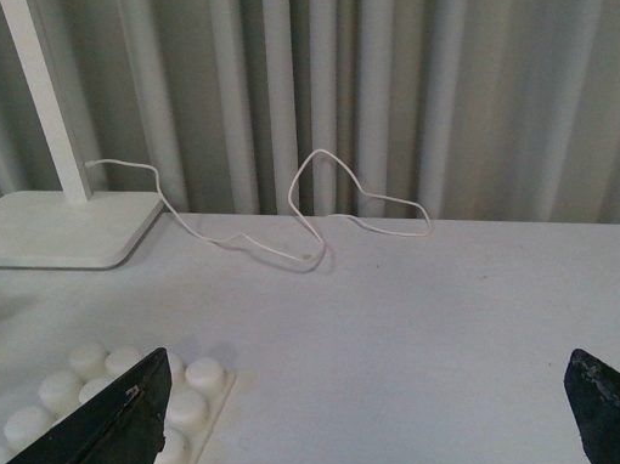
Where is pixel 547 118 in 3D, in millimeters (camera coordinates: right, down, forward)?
(270, -129, 548)

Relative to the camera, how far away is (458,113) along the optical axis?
0.557 meters

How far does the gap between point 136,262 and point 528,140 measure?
0.471 m

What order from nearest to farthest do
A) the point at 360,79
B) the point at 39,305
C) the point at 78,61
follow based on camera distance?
the point at 39,305
the point at 360,79
the point at 78,61

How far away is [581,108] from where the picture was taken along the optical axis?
53.4cm

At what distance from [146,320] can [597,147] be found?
1.760 ft

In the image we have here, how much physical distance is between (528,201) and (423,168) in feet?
0.466

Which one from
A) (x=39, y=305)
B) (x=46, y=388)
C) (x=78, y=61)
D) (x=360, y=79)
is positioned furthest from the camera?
(x=78, y=61)

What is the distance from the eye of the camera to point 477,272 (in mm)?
485

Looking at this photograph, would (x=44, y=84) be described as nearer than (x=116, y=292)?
No

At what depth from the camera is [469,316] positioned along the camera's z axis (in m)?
0.424

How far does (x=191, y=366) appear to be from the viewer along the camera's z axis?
1.141 ft

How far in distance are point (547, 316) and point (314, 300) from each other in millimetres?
209

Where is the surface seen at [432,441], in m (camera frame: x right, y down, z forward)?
(0.081, 0.139, 0.313)

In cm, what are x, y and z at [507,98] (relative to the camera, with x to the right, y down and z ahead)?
(22.7, -15.3, 55.6)

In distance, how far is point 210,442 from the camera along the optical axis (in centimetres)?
31.7

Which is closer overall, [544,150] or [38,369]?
[38,369]

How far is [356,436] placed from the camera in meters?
0.319

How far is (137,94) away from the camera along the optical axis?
0.591 metres

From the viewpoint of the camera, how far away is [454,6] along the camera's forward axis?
49.3 centimetres

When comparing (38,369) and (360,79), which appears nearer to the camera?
(38,369)

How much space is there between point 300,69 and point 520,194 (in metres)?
0.312

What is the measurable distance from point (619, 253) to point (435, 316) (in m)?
0.243
